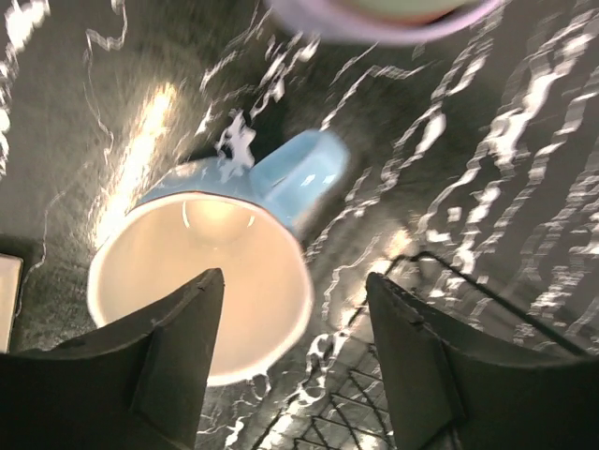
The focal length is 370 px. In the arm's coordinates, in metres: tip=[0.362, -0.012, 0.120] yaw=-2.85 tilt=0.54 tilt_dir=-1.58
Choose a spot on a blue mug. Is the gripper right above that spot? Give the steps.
Blue mug: at (215, 213)
Going straight down, the gripper lands at: (296, 275)
Offset right in the picture: about -0.036 m
Offset up in the picture: about -0.002 m
Picture right, in the arm's axes = (cos(yaw), sin(yaw)) = (cos(-2.85), sin(-2.85)) = (-0.958, -0.287)
Picture up, in the arm's axes = (-sin(yaw), cos(yaw)) = (0.287, -0.958)
Move = offset right * picture right + offset up * picture up = -0.036 * (-0.958, -0.287) + (-0.002) * (0.287, -0.958) = (0.034, 0.012) m
Target = tip + move = (0.362, -0.012) + (0.034, 0.012) = (0.396, 0.000) m
Length of the move = sqrt(0.034^2 + 0.012^2) = 0.036 m
Lined up (within 0.02 m)? 0.036 >= 0.02, so no
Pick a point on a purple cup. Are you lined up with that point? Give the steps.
Purple cup: at (338, 23)
Going straight down, the gripper lands at: (296, 275)
Offset right in the picture: about 0.040 m
Offset up in the picture: about 0.109 m
Picture right, in the arm's axes = (cos(yaw), sin(yaw)) = (cos(-2.85), sin(-2.85)) = (-0.958, -0.287)
Picture up, in the arm's axes = (-sin(yaw), cos(yaw)) = (0.287, -0.958)
Move = offset right * picture right + offset up * picture up = 0.040 * (-0.958, -0.287) + 0.109 * (0.287, -0.958) = (-0.007, -0.116) m
Target = tip + move = (0.362, -0.012) + (-0.007, -0.116) = (0.355, -0.128) m
Length of the move = sqrt((-0.007)^2 + (-0.116)^2) = 0.116 m
Lined up (within 0.02 m)? 0.116 >= 0.02, so no
